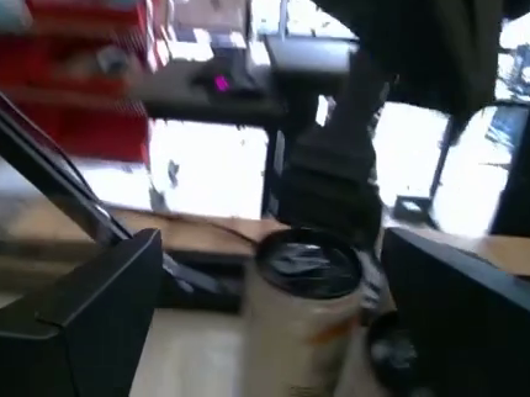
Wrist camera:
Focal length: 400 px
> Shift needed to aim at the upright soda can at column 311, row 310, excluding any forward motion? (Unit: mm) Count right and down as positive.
(21, 59)
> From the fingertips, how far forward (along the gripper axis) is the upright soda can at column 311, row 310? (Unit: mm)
45
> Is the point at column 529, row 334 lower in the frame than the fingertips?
yes
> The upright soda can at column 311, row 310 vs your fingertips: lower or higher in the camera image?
lower
